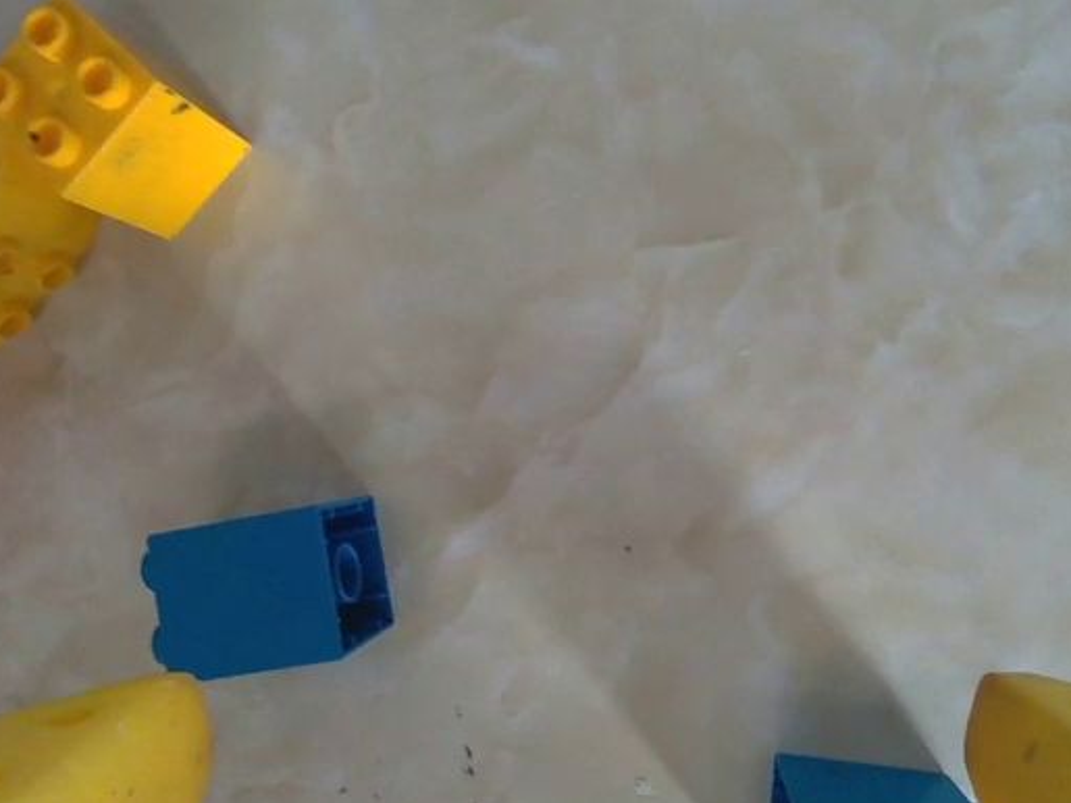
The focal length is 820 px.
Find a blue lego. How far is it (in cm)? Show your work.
Position in the image: (263, 587)
Edges: (159, 612), (384, 572)
Size in the image = sqrt((384 - 159)^2 + (612 - 572)^2) = 229 px
True size: about 4.8 cm
Distance from the camera = focal length * true size / size in the image = 820 * 4.8 / 229 = 17.2 cm
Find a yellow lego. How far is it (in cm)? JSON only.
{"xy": [63, 150], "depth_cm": 16.4}
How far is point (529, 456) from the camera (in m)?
0.19
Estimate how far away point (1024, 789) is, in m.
0.08
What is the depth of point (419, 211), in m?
0.20
